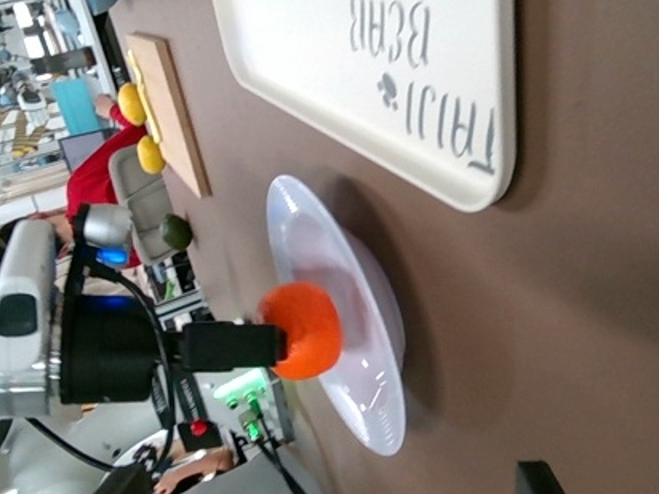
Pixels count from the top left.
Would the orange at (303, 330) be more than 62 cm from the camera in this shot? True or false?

false

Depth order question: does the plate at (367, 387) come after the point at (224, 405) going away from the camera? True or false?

false

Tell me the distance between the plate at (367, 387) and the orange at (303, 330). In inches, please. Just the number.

2.9

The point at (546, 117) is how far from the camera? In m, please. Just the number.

0.224

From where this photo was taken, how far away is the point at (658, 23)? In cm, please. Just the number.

16.8

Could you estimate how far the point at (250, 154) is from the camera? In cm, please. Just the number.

65.3

